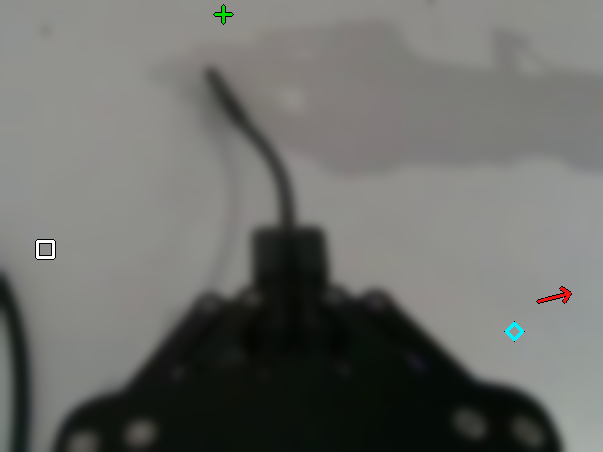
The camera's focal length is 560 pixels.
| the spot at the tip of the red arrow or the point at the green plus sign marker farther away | point at the green plus sign marker |
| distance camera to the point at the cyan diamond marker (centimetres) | 21.1 |
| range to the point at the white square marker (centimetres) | 20.3 |
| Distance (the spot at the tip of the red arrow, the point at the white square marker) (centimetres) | 20.1 |
